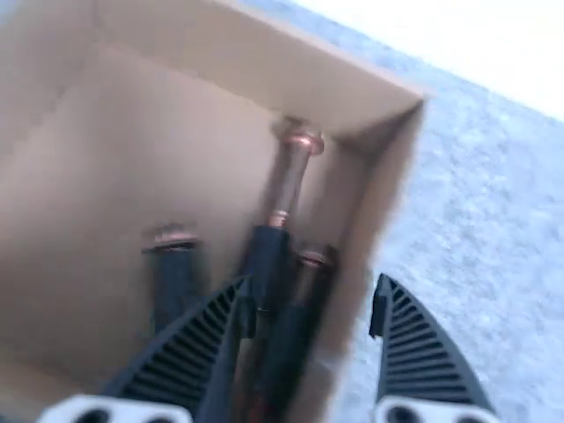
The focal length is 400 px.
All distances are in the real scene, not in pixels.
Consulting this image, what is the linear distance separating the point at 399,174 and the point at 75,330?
13.8cm

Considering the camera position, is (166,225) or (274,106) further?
(274,106)

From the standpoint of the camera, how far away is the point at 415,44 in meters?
0.23

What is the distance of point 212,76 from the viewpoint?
193mm

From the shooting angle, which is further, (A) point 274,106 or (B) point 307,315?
(A) point 274,106

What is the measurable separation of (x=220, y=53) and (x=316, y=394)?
5.62 inches

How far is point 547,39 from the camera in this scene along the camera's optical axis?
20.7 cm

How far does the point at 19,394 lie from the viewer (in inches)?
4.42

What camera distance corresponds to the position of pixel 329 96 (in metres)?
0.17

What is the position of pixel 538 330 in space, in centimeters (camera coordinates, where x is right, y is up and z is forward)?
(11.6, -5.6, 18.9)

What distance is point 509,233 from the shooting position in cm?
20.5

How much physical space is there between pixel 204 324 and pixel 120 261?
3.26 inches

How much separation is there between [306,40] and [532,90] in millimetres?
158

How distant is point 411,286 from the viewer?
185 mm

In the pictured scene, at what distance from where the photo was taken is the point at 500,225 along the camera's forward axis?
20.5 cm

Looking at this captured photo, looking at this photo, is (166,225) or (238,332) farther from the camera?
(166,225)

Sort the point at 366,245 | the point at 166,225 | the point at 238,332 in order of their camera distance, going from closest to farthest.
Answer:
the point at 238,332 → the point at 366,245 → the point at 166,225

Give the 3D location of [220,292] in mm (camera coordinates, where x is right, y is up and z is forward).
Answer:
(-21, -23, 115)

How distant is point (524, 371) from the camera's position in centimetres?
18.0

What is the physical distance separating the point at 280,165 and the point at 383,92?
5.9 cm

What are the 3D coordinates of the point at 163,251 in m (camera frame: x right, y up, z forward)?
(-0.054, -0.016, 0.165)

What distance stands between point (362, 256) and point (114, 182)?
0.373ft

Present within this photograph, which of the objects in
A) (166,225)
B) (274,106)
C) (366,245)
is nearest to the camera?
(366,245)
